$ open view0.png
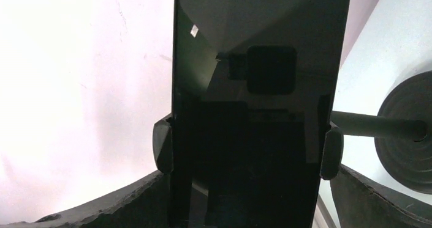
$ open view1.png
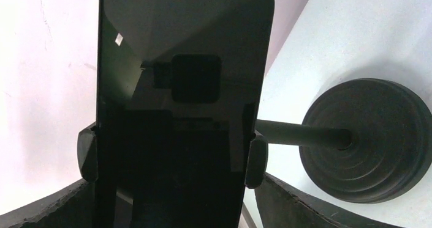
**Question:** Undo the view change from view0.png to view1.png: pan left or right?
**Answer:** left

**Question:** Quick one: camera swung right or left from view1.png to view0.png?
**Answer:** left

